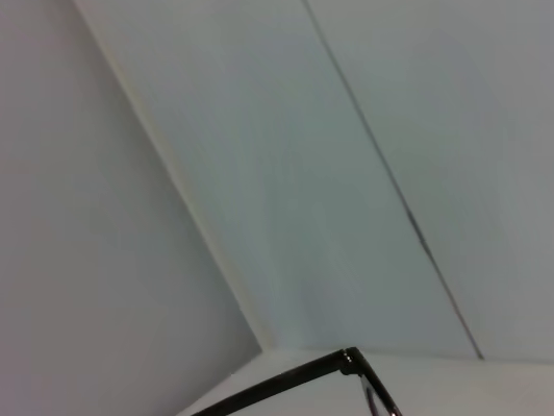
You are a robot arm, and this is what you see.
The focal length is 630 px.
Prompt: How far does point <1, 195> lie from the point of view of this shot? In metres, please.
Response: Its depth is about 0.747 m.

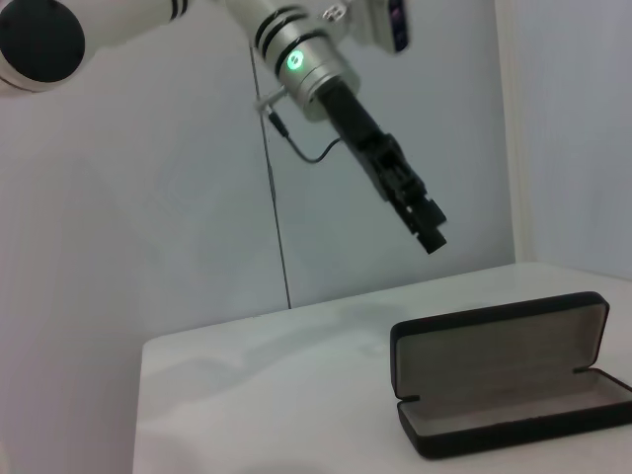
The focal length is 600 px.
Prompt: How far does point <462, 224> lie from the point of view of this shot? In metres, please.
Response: Its depth is about 0.894 m.

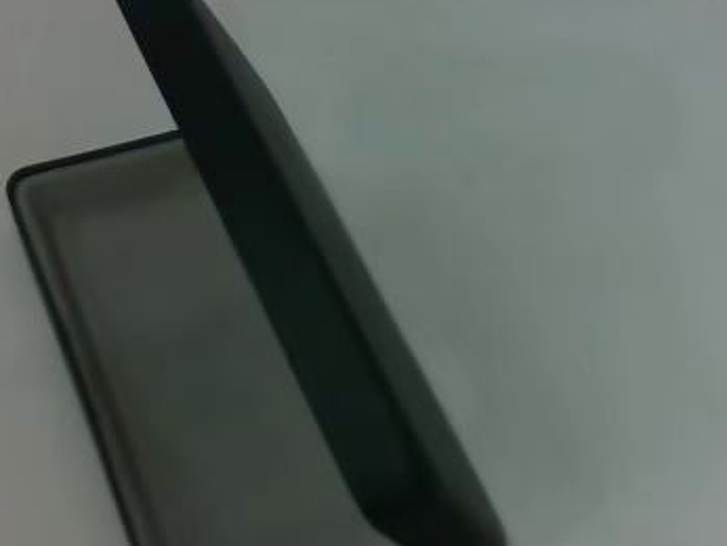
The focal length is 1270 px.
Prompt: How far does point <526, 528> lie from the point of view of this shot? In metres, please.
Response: Its depth is about 0.321 m.

